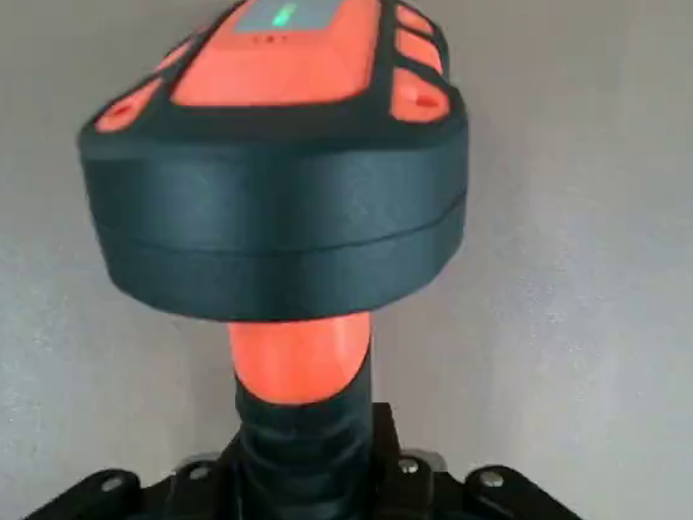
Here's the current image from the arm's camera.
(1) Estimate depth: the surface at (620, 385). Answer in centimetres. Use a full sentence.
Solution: From where the picture was taken, the surface at (620, 385) is about 17.9cm away.
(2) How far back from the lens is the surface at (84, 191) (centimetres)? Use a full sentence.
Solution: The z-distance from the camera to the surface at (84, 191) is 16.4cm.
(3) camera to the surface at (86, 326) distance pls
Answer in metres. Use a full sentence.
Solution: Measured from the camera, the surface at (86, 326) is 0.176m away.
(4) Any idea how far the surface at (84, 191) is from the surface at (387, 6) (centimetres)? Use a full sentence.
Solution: The segment joining the surface at (84, 191) and the surface at (387, 6) has a length of 11.7cm.
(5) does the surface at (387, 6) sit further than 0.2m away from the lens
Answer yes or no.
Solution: no
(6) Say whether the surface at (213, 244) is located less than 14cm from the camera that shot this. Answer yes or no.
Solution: yes
